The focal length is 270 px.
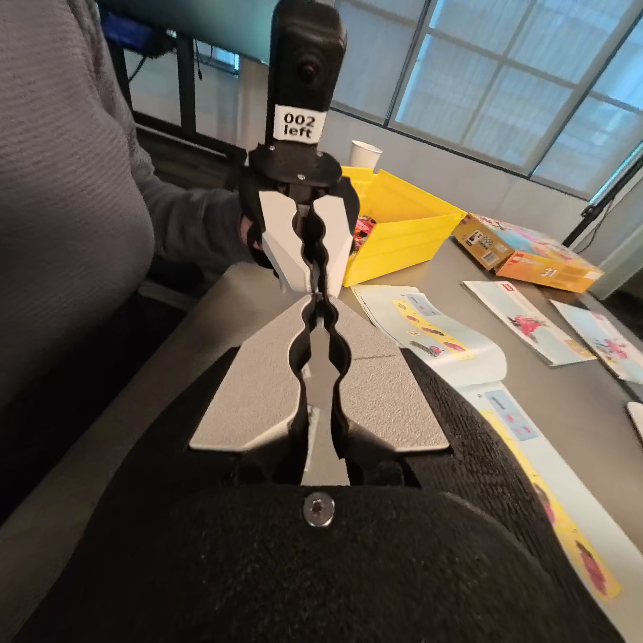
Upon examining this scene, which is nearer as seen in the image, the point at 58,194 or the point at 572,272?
the point at 58,194

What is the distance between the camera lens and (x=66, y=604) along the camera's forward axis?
0.139 ft

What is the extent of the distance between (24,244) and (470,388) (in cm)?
38.6

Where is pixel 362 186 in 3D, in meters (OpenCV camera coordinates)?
(0.086, -0.283, 0.564)

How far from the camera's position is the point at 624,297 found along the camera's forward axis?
2925 millimetres

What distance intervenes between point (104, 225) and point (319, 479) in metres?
0.243

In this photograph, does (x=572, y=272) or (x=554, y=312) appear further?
(x=572, y=272)

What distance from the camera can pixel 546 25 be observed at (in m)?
2.119

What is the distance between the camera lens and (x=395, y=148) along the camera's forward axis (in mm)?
2679

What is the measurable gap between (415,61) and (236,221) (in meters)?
3.120

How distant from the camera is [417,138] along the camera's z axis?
8.624ft

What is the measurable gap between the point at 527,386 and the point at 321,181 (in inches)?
13.27

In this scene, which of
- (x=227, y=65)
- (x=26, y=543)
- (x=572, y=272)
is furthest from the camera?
(x=227, y=65)

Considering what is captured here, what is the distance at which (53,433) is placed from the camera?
239mm

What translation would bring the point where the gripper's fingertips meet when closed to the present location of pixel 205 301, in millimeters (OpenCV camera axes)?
(-125, -8, 139)

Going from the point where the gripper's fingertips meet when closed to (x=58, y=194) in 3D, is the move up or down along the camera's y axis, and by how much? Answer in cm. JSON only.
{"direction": "up", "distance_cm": 6.5}

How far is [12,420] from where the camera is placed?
197 mm

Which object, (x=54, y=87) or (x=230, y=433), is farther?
(x=54, y=87)

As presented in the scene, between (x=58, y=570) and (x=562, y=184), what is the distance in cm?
393.4

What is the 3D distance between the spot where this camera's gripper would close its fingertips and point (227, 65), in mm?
3236

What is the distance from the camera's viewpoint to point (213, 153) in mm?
2780

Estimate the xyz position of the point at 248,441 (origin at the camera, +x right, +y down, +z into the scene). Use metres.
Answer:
(-0.018, 0.029, 0.066)

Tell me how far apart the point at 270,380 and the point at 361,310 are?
28.7 cm

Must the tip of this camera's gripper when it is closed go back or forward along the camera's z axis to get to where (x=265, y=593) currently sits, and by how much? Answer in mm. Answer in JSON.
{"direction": "back", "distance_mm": 113}

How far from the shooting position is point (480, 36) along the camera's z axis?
219.9 cm

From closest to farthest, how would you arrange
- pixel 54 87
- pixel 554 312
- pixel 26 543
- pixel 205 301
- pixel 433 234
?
pixel 26 543, pixel 54 87, pixel 205 301, pixel 433 234, pixel 554 312

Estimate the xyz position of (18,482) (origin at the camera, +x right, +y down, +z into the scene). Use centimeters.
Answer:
(-25.1, 13.3, 22.4)
